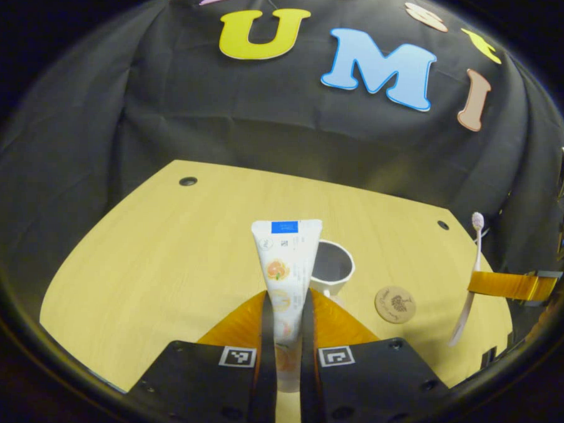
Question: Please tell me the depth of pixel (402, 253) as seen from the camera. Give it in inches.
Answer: 17.3 inches.

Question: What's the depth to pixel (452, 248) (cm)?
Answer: 47.8 centimeters.

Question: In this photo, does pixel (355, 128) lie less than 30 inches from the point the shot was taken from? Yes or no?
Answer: Yes.

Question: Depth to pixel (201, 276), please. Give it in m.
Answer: 0.309 meters.

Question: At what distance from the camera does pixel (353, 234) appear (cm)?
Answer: 47.8 centimeters.

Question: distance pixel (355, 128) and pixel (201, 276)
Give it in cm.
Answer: 62.6 centimeters.

